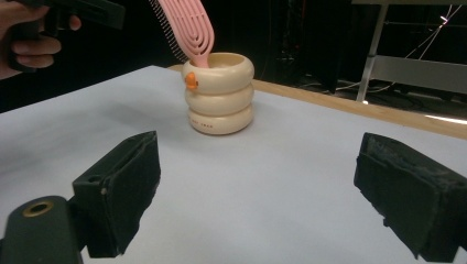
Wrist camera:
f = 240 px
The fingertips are 0.13 m off the work surface.
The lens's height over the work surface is 0.19 m.
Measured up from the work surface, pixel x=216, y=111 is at 0.04 m.
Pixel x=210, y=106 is 0.05 m above the work surface.
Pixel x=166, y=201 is 0.00 m above the work surface.
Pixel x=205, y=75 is 0.09 m above the work surface.
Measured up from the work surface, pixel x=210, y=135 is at 0.00 m.
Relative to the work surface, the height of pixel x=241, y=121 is 0.02 m.
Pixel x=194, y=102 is 0.05 m above the work surface.
